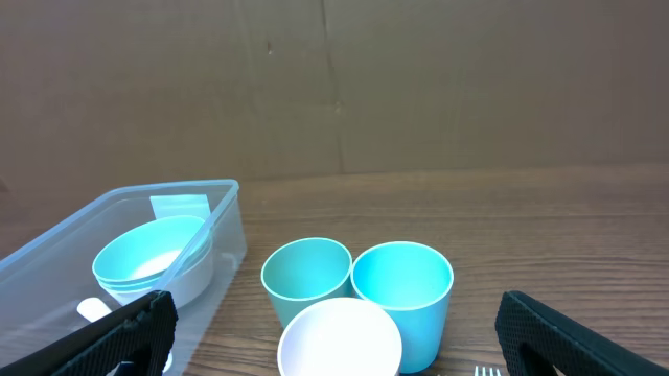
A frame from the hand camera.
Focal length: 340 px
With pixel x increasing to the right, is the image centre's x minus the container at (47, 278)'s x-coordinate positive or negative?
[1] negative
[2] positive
2
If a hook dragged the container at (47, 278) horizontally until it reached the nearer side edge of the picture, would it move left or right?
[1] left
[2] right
1
